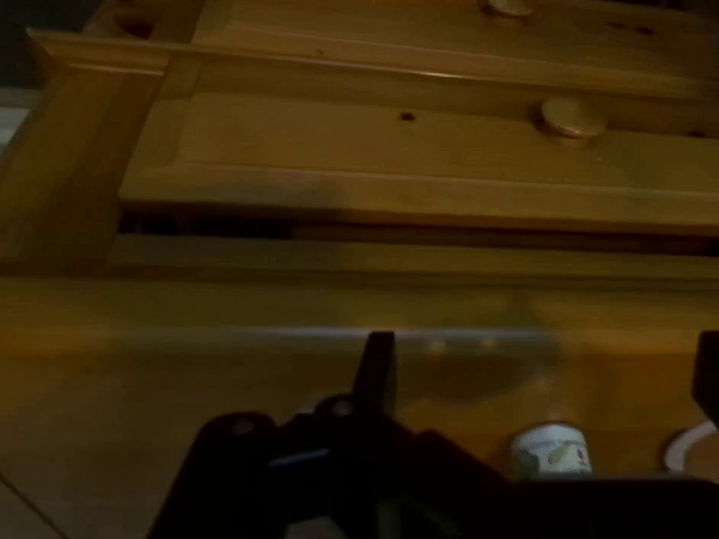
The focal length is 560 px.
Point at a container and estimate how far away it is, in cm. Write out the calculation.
Position in the image: (550, 452)
Edge pixels: (510, 453), (587, 447)
Apparent size = √((587 − 510)² + (453 − 447)²) = 77 px
Physical size ≈ 4.2 cm
Distance from the camera = focal length × physical size / apparent size = 560 × 4.2 / 77 = 30.5 cm
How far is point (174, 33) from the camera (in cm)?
42.9
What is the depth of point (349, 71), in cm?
41.4
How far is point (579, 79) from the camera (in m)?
0.466
